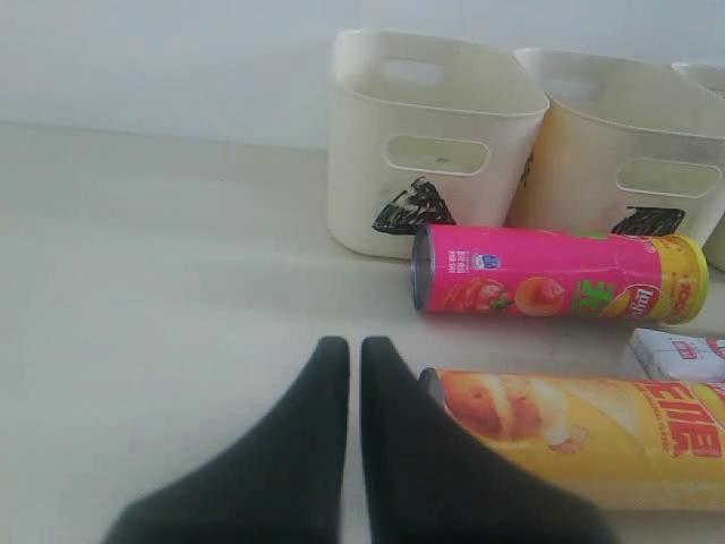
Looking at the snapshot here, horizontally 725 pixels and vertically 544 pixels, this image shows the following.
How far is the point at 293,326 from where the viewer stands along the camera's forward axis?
403mm

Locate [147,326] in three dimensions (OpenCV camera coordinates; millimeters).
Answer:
(-146, 56, 386)

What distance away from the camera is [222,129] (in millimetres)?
664

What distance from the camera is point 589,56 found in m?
0.605

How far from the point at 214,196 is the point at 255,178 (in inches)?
2.31

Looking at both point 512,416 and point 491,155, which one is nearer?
point 512,416

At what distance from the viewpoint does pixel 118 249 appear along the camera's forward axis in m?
0.458

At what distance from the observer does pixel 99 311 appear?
15.48 inches

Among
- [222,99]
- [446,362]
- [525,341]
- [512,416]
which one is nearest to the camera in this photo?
[512,416]

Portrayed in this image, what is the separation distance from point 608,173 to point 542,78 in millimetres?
226

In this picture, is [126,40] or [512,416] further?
[126,40]

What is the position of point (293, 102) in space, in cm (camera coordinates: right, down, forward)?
(-7.7, -16.6, 64.7)

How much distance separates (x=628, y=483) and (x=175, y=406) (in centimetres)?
24.7

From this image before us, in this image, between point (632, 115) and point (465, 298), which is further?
point (632, 115)

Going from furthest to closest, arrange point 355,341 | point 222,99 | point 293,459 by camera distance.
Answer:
1. point 222,99
2. point 355,341
3. point 293,459

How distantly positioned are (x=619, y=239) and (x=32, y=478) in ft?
1.326

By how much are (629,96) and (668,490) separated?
1.490 feet

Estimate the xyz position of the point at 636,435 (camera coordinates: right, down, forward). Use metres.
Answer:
(0.135, 0.093, 0.276)

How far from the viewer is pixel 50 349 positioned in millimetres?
358

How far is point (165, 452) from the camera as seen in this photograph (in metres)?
0.306

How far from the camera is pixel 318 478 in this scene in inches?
2.47

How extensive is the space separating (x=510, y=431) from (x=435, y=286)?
13.9 centimetres

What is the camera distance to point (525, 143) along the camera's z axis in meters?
0.429
